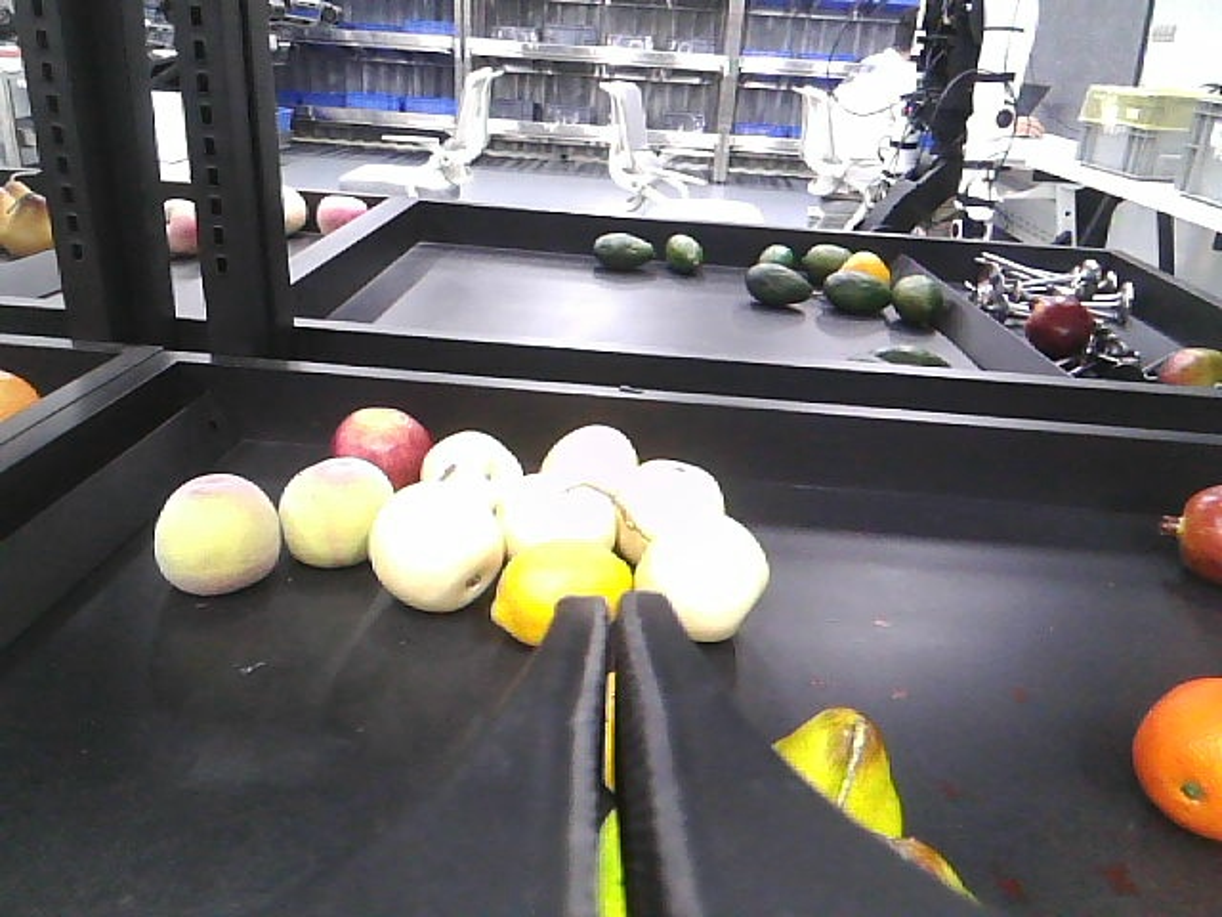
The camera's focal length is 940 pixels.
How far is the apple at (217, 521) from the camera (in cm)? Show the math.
Real size: about 7.7 cm
Edges: (217, 474), (217, 593)
Size in the image = 593 - 474 = 119 px
Depth = focal length * real size / size in the image = 940 * 7.7 / 119 = 60.8 cm
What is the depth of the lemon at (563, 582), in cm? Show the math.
Real size: about 8.6 cm
Edges: (490, 613), (619, 559)
Size in the image = sqrt((619 - 490)^2 + (613 - 559)^2) = 140 px
Depth = focal length * real size / size in the image = 940 * 8.6 / 140 = 57.7 cm
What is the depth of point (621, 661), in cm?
10.2
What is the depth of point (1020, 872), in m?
0.453
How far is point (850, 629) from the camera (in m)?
0.630
